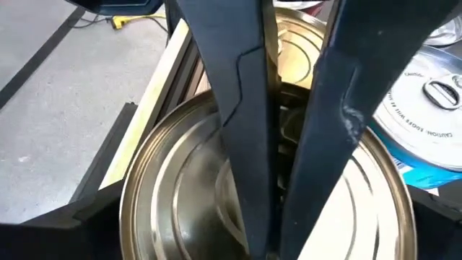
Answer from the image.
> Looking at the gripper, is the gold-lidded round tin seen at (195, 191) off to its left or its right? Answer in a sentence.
The answer is left.
